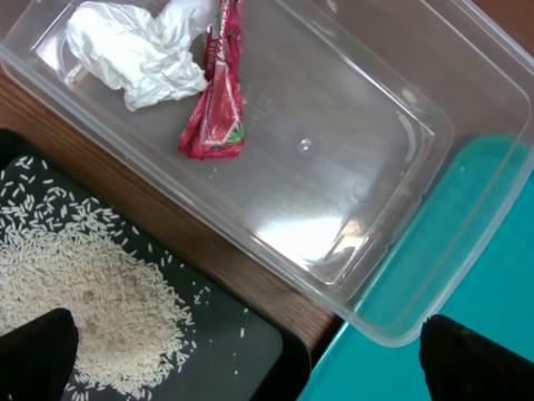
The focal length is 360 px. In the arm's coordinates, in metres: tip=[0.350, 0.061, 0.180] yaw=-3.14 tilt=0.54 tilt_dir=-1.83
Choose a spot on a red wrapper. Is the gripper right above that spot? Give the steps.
Red wrapper: pixel (213, 134)
Spot straight below the gripper: (212, 261)
Offset right in the image ≈ -0.003 m
Offset up in the image ≈ 0.092 m
Image right, in the arm's axes = (cos(yaw), sin(yaw)) = (cos(-3.14), sin(-3.14)) = (-1.000, -0.002)
Image up, in the arm's axes = (-sin(yaw), cos(yaw)) = (0.002, -1.000)
Move = offset right × image right + offset up × image up = -0.003 × (-1.000, -0.002) + 0.092 × (0.002, -1.000) = (0.003, -0.092) m
New position = tip + move = (0.350, 0.061) + (0.003, -0.092) = (0.353, -0.031) m
Distance to move = √(0.003² + (-0.092)²) = 0.092 m
Lined up (within 0.02 m)? 0.092 ≥ 0.02, so no
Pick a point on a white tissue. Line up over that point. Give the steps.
White tissue: pixel (129, 46)
Spot straight below the gripper: (212, 261)
Offset right in the image ≈ -0.056 m
Offset up in the image ≈ 0.137 m
Image right, in the arm's axes = (cos(yaw), sin(yaw)) = (cos(-3.14), sin(-3.14)) = (-1.000, -0.002)
Image up, in the arm's axes = (-sin(yaw), cos(yaw)) = (0.002, -1.000)
Move = offset right × image right + offset up × image up = -0.056 × (-1.000, -0.002) + 0.137 × (0.002, -1.000) = (0.056, -0.137) m
New position = tip + move = (0.350, 0.061) + (0.056, -0.137) = (0.406, -0.076) m
Distance to move = √(0.056² + (-0.137)²) = 0.148 m
Lined up before the move (within 0.02 m)? 0.148 ≥ 0.02, so no
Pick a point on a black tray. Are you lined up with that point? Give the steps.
Black tray: pixel (277, 367)
Spot straight below the gripper: (212, 261)
Offset right in the image ≈ 0.052 m
Offset up in the image ≈ -0.081 m
Image right, in the arm's axes = (cos(yaw), sin(yaw)) = (cos(-3.14), sin(-3.14)) = (-1.000, -0.002)
Image up, in the arm's axes = (-sin(yaw), cos(yaw)) = (0.002, -1.000)
Move = offset right × image right + offset up × image up = 0.052 × (-1.000, -0.002) + (-0.081) × (0.002, -1.000) = (-0.052, 0.081) m
New position = tip + move = (0.350, 0.061) + (-0.052, 0.081) = (0.298, 0.142) m
Distance to move = √((-0.052)² + 0.081²) = 0.096 m
Lined up (within 0.02 m)? 0.096 ≥ 0.02, so no
